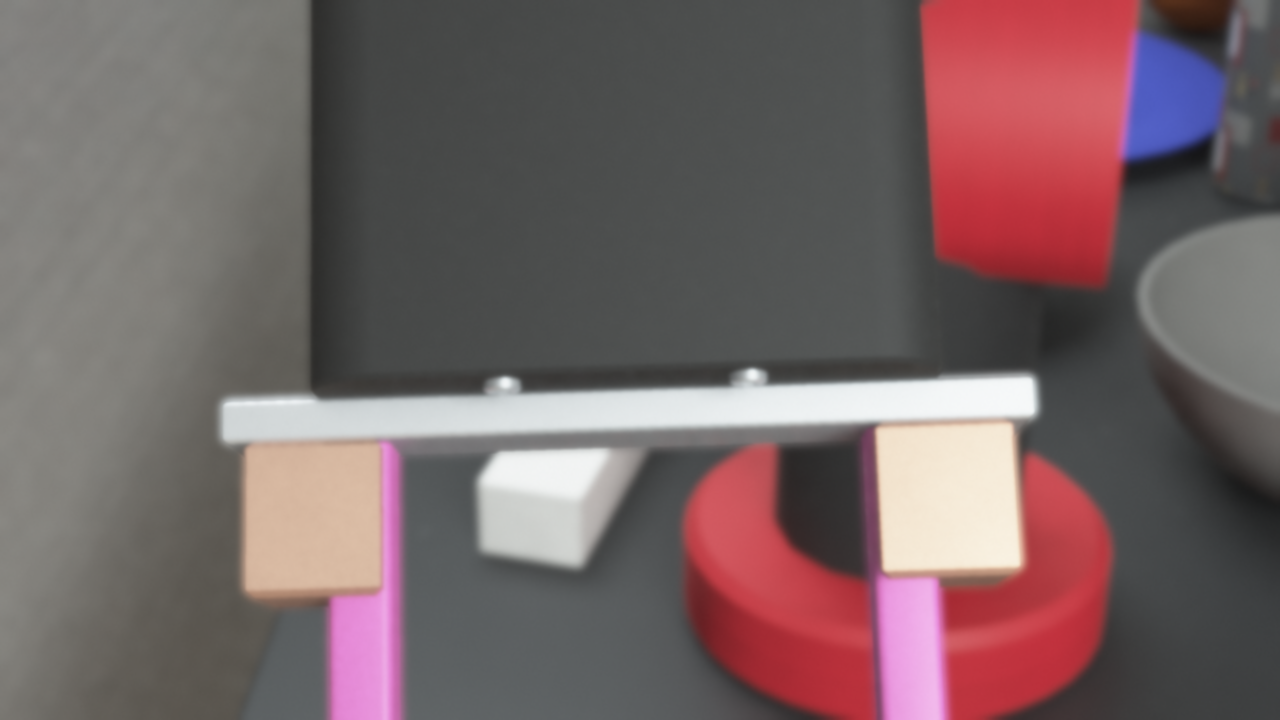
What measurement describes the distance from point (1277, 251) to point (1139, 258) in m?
0.118

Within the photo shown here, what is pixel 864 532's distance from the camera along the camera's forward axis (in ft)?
2.229

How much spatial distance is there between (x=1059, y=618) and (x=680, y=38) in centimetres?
41.4

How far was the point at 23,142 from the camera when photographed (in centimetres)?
84.8

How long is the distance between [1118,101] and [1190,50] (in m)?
0.679

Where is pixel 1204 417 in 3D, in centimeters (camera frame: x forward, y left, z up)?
(75.8, -19.8, -2.0)

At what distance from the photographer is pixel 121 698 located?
100.5cm

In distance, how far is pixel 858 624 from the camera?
66.7 cm

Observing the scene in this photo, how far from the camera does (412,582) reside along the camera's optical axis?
29.50 inches

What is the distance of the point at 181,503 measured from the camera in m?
1.097

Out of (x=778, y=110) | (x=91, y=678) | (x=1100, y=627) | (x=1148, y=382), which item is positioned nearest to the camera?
(x=778, y=110)

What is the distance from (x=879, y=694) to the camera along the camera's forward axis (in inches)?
11.87

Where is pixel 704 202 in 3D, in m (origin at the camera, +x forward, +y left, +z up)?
(0.298, -0.009, 0.022)

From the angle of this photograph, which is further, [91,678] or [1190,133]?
[1190,133]

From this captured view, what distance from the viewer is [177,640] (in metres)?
1.099

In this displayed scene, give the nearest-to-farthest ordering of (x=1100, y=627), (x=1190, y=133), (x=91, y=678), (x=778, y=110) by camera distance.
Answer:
(x=778, y=110), (x=1100, y=627), (x=91, y=678), (x=1190, y=133)

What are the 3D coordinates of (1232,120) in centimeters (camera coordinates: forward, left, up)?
(102.8, -28.2, 11.4)

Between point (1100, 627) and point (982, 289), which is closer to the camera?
point (982, 289)

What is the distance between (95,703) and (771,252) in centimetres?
73.9

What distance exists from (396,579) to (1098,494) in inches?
21.01

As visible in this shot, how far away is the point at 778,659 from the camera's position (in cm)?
67.9

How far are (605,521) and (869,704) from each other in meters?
0.147

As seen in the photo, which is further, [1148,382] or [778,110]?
[1148,382]
